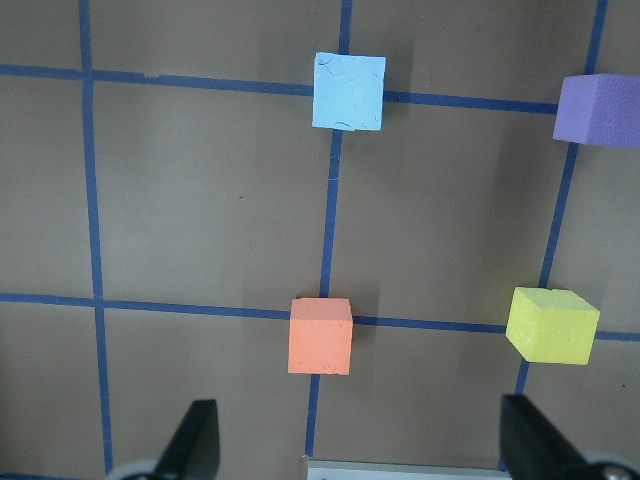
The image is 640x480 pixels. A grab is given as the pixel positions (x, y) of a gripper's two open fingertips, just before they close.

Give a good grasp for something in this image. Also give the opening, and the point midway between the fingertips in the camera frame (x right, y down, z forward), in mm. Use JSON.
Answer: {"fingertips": [[280, 331], [359, 334]], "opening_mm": 83, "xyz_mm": [-2, 98, 489]}

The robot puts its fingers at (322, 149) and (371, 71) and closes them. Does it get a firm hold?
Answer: No

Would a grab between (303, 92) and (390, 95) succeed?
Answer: Yes

